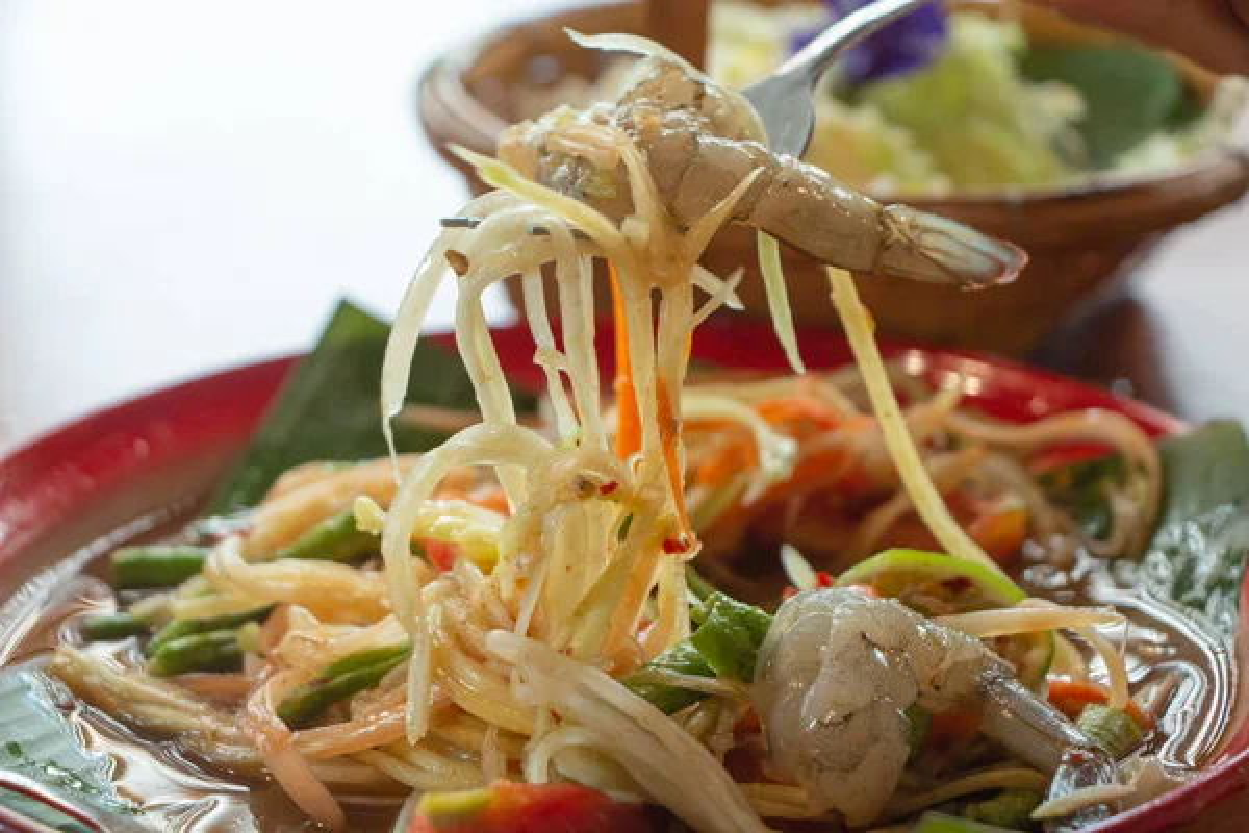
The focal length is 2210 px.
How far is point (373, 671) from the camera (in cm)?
37.4
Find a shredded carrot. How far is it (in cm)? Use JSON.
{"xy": [623, 380], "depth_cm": 37.3}
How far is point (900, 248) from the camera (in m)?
0.349
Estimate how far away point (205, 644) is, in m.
0.395
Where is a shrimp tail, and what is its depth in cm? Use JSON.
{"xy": [875, 232], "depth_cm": 34.7}
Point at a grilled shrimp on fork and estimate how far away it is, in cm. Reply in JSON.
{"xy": [731, 153], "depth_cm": 34.4}
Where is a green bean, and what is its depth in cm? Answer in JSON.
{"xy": [340, 684], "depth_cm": 37.2}
